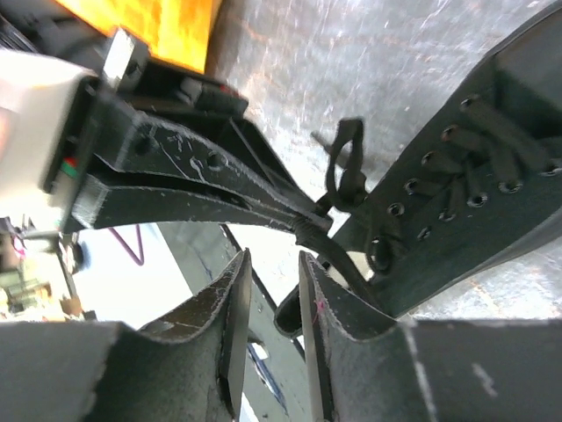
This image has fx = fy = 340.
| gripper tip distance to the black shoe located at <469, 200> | 11 cm |
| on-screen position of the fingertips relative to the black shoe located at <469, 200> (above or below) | below |
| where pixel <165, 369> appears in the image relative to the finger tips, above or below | below |
